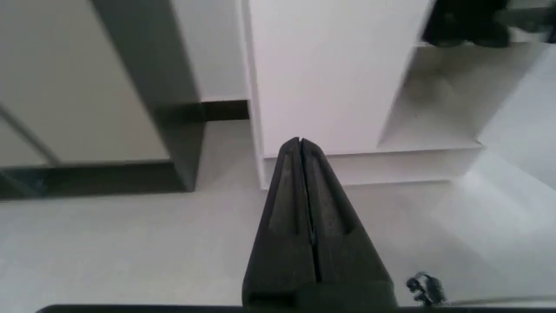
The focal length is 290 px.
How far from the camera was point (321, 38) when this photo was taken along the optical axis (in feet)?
0.97

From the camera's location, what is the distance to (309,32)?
29.0cm

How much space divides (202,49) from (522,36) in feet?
1.55

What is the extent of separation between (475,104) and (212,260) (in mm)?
486

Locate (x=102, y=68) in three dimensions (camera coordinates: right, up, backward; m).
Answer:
(-0.194, 0.102, -0.313)

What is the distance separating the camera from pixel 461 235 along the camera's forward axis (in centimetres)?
46.9

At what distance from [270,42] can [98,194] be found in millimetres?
425

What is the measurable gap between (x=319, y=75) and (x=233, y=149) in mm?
288

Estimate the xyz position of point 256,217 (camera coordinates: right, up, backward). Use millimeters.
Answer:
(-35, -98, -489)

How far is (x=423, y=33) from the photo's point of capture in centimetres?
35.5

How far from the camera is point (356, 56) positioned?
1.028 feet

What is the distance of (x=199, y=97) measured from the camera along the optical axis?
22.81 inches

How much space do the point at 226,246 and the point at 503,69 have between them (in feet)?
1.59

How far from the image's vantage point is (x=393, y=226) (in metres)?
0.48

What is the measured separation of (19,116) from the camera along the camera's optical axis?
0.36 meters

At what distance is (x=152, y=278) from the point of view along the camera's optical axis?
17.22 inches

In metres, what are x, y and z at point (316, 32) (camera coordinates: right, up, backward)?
(0.041, 0.131, -0.290)

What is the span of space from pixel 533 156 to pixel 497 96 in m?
0.10

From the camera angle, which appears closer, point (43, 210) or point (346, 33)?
point (346, 33)

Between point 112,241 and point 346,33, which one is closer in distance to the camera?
point 346,33

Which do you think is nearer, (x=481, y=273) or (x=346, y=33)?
(x=346, y=33)
